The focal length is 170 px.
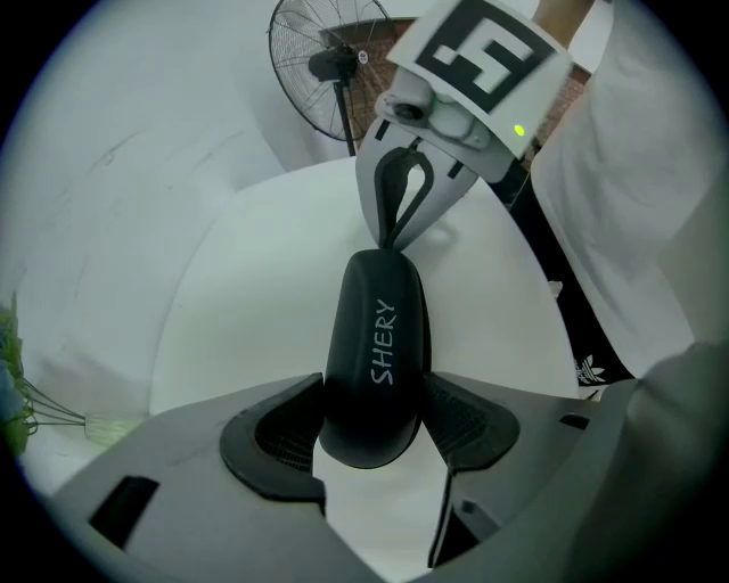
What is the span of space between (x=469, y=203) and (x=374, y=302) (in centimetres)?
22.3

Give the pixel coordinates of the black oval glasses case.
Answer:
(382, 326)

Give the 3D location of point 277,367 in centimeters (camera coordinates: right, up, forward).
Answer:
(-9.3, -7.7, 15.4)

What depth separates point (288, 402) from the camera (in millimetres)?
70

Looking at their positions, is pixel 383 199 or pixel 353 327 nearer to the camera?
pixel 353 327

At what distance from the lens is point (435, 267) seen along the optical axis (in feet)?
0.58

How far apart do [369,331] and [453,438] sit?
3.09 inches

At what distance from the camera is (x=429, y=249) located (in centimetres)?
18.8

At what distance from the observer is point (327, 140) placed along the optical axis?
1.09 metres

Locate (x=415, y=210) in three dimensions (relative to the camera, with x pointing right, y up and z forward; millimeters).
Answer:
(37, 65, 130)

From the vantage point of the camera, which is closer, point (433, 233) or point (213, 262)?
point (433, 233)

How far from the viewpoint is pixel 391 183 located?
14.0cm

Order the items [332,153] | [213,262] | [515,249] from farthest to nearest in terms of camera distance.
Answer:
1. [332,153]
2. [213,262]
3. [515,249]

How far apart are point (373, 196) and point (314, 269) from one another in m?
0.11

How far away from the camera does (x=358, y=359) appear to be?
10.3 cm

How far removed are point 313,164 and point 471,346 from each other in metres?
1.20

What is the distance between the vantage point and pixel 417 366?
0.11 m

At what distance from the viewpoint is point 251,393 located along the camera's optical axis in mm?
68
